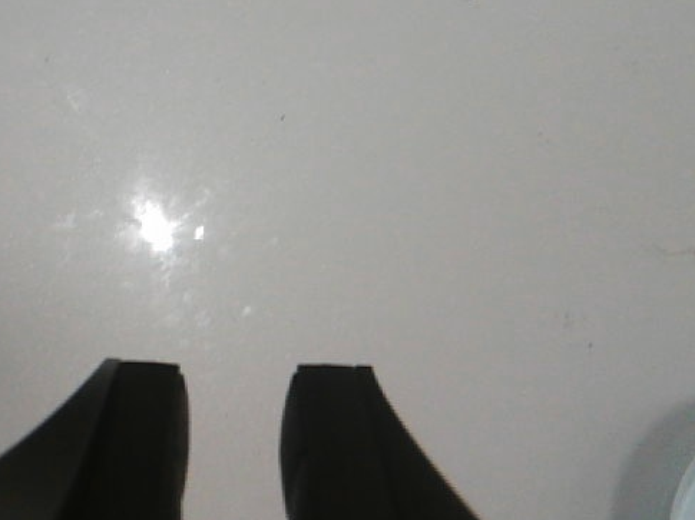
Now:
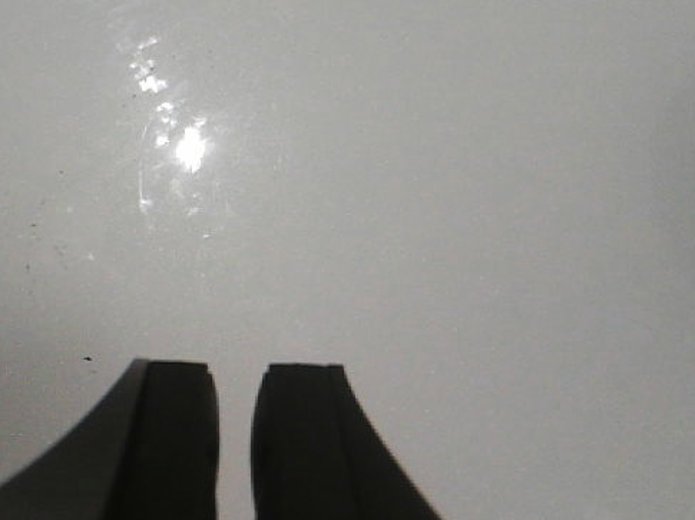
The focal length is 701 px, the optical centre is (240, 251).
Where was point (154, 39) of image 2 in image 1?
hidden
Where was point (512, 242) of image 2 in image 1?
out of view
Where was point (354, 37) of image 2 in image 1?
hidden
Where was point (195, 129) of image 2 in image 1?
out of view
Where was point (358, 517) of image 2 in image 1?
on the gripper
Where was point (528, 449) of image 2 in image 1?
out of view
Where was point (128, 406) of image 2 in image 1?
on the gripper
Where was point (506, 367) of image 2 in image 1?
out of view
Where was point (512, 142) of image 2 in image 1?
out of view
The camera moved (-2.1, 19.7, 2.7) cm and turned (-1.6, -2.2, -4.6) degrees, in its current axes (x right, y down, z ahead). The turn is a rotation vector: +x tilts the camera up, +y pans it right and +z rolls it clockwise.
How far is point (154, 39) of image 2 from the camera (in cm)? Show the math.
Match in image 1: hidden, so can't triangulate
Depth: about 36.1 cm
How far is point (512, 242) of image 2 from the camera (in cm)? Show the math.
Match in image 1: out of view, so can't triangulate
Depth: about 31.0 cm
